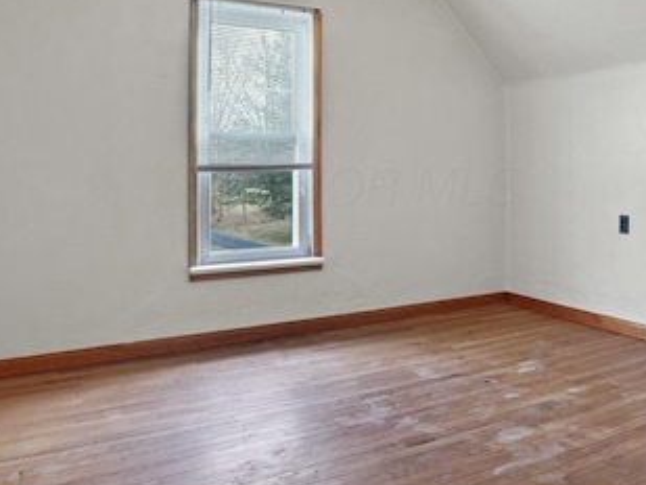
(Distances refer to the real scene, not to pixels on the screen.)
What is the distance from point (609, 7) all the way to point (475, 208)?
75.0 inches

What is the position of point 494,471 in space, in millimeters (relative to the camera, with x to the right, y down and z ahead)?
(662, 866, 2437)

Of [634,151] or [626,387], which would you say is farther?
[634,151]

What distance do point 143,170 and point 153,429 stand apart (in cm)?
164

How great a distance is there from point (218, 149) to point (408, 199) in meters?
1.51

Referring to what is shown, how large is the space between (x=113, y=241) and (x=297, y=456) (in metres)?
1.93

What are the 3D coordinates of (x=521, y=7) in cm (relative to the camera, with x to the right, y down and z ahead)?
(142, -168, 425)

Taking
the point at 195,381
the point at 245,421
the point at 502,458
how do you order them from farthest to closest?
the point at 195,381 > the point at 245,421 > the point at 502,458

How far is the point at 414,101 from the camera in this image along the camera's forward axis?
476 centimetres

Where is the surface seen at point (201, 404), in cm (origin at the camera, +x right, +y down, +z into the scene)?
(-58, 78, 326)

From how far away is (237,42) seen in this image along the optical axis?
13.7ft

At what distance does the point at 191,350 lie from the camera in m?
4.15

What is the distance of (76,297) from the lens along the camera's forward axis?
388 centimetres

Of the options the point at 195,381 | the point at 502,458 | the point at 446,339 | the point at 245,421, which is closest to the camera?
the point at 502,458

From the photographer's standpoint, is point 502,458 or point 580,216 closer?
point 502,458

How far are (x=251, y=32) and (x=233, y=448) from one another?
8.84ft

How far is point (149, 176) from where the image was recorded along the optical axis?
3.98 metres

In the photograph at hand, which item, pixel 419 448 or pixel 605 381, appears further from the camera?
pixel 605 381

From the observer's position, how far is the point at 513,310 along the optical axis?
5.03 meters

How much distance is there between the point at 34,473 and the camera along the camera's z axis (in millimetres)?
2612

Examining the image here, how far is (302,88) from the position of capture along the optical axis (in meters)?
4.38

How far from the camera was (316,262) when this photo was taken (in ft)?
14.7

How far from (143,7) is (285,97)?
1.06 metres
